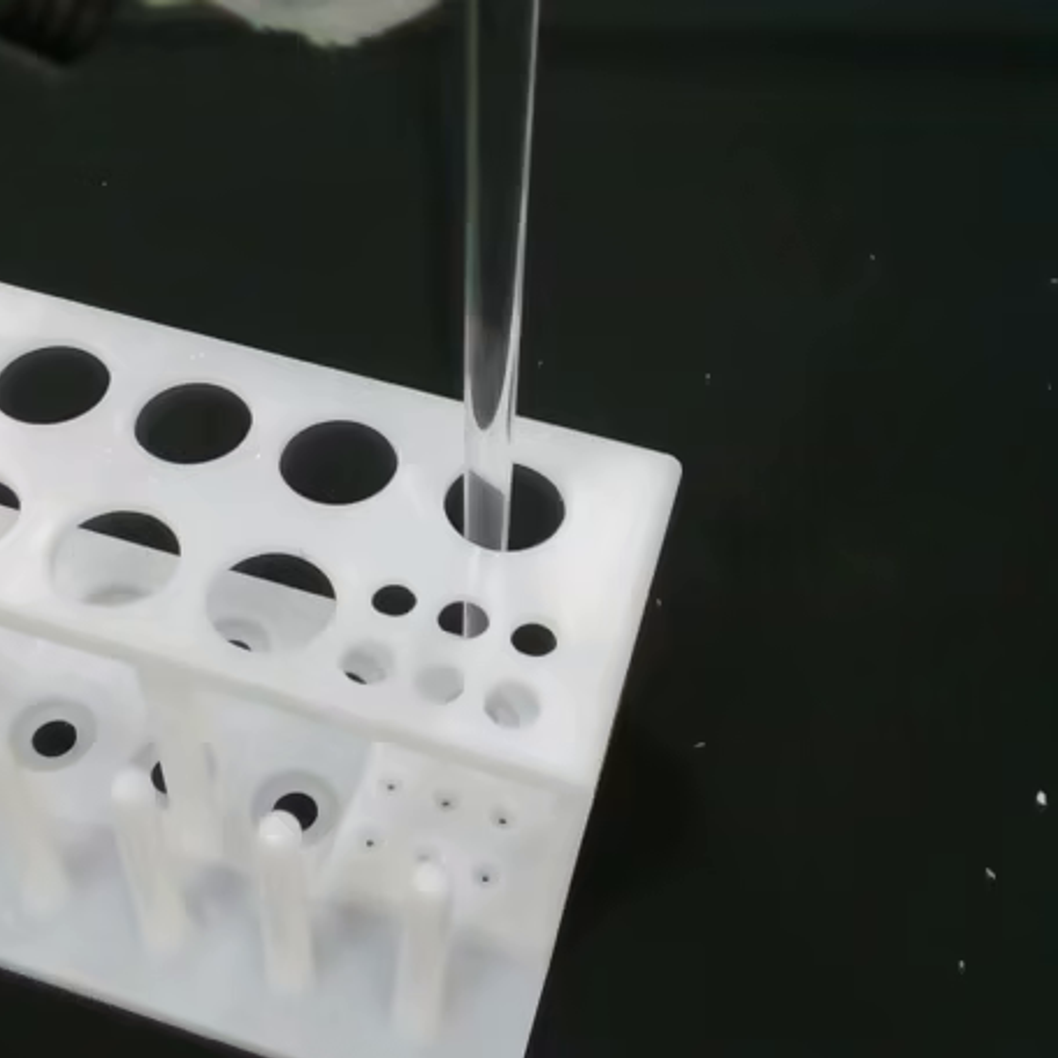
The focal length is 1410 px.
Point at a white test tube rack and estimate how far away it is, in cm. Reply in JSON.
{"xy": [198, 627], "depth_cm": 23.3}
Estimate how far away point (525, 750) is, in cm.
22.2
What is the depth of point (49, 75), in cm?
45.8
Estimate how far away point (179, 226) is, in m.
0.419
